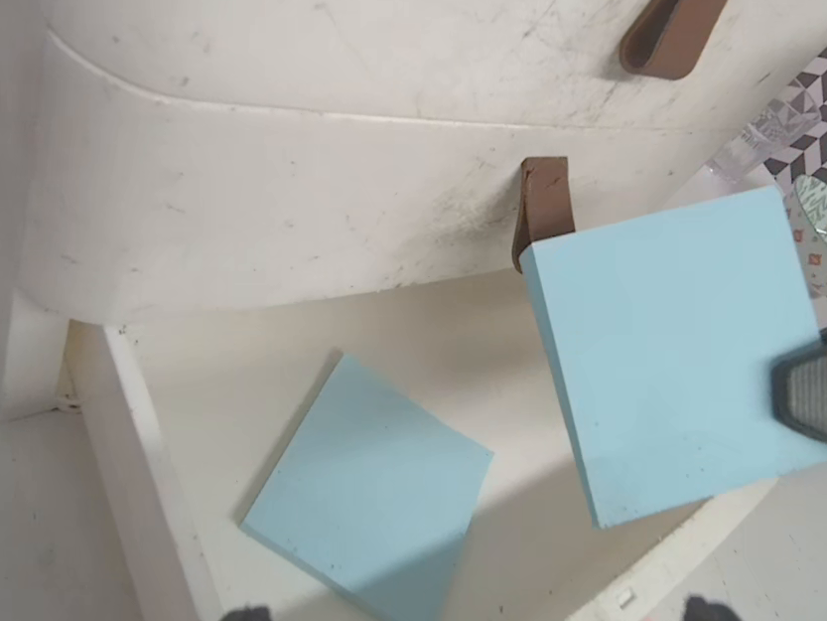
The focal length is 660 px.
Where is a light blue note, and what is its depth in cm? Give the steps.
Pixel: (667, 296)
Endpoints: (557, 388), (814, 318)
Apparent span = sqrt((814 - 557)^2 + (388 - 318)^2) = 266 px
Actual span ≈ 7.9 cm
Distance = focal length * actual span / apparent span = 660 * 7.9 / 266 = 19.6 cm
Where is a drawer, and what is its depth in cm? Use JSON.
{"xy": [198, 388], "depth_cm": 25.7}
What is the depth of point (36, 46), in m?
0.123
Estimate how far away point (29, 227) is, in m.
0.150
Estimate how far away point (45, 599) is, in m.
0.198
